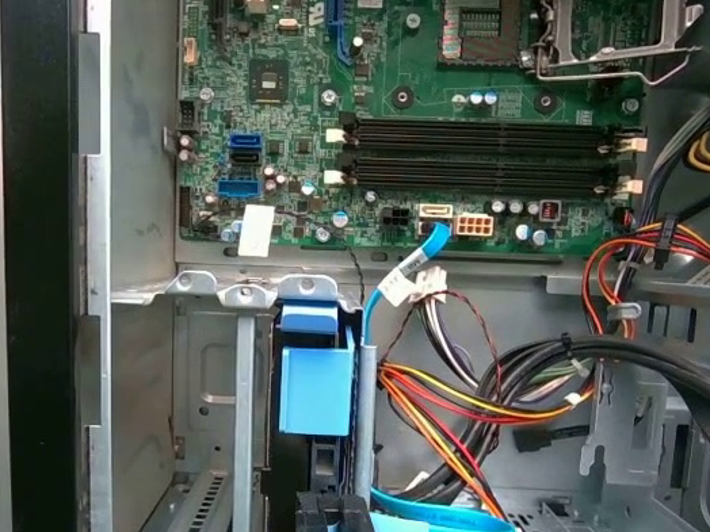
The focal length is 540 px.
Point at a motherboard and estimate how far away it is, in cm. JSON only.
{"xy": [378, 108], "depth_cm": 28.4}
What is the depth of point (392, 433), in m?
0.320
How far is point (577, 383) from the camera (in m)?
0.307
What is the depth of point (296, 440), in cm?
16.6
